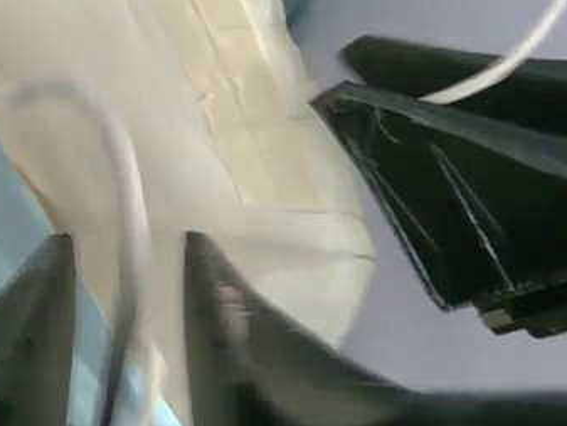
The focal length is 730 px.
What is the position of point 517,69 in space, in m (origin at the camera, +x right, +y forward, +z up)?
(0.076, 0.259, 0.048)

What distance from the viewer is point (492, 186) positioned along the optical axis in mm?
235

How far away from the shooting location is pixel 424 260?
0.248m

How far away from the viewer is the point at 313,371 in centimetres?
8.5

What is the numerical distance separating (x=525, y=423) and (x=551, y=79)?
0.241m

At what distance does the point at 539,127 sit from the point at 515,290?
2.40 inches

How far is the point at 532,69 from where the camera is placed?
25.9cm

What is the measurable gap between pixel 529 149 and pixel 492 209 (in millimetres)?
24

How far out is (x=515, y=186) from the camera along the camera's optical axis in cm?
23.3

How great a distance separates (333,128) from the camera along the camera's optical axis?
0.241 metres

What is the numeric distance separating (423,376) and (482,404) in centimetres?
87.7

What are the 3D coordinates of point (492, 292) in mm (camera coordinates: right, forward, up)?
(63, 246, -24)

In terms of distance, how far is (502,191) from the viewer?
0.234m

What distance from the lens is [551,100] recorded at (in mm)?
262

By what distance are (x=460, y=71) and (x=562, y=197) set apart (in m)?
0.059

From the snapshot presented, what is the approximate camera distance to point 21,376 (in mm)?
78

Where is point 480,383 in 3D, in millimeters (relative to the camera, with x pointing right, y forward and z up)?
(203, 848, -180)
